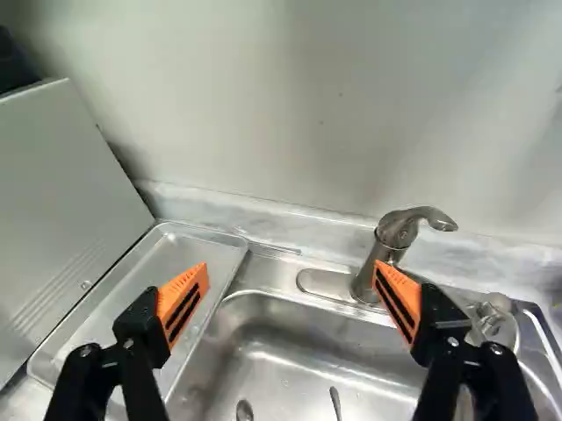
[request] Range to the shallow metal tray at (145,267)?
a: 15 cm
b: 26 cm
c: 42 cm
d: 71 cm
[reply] c
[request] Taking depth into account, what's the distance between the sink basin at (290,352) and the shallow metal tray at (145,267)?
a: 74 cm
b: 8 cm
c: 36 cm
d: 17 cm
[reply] c
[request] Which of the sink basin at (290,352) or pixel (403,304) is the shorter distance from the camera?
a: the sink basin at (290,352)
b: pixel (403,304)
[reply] b
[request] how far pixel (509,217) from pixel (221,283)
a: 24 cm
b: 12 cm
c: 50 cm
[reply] c
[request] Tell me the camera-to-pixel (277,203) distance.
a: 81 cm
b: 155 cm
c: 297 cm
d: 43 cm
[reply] d
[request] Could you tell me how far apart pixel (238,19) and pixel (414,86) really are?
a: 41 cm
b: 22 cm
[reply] b
